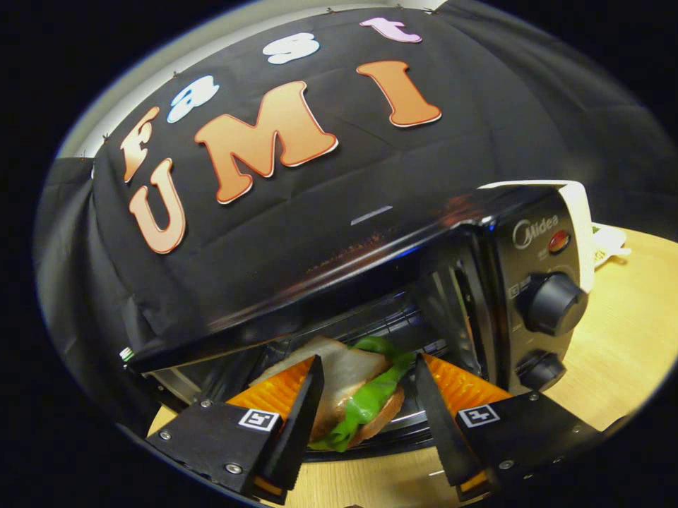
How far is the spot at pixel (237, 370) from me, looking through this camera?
Roughly 21.3 centimeters from the viewpoint.

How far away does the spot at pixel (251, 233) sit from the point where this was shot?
Its depth is about 55.9 centimeters.

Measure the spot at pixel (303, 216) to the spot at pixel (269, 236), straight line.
I'd say 10.3 centimeters.

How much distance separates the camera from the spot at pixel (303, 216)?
54.3 centimeters.

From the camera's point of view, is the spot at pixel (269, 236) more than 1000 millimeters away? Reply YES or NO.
NO

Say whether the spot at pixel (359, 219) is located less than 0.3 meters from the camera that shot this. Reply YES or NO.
NO

